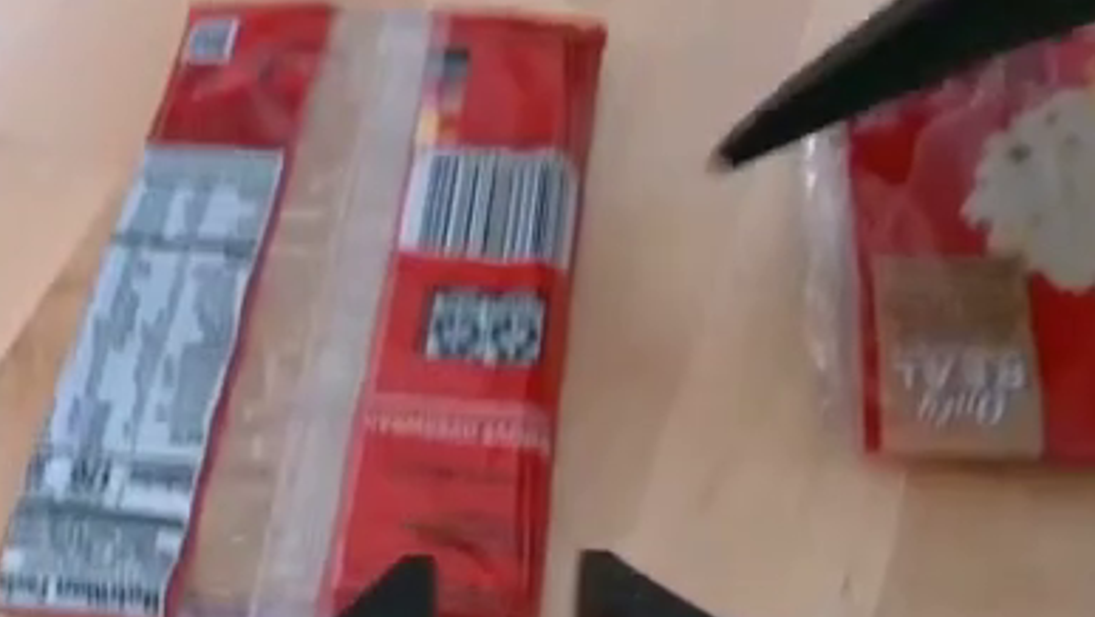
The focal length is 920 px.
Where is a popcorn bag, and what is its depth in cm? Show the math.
Pixel: (298, 437)
Edges: (78, 339), (552, 420)
Size in the image = sqrt((552 - 78)**2 + (420 - 339)**2) = 481 px
Actual size ~ 9.8 cm
Distance from the camera = focal length * actual size / size in the image = 920 * 9.8 / 481 = 18.7 cm
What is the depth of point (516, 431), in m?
0.172
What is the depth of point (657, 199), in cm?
20.5
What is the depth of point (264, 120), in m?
0.205
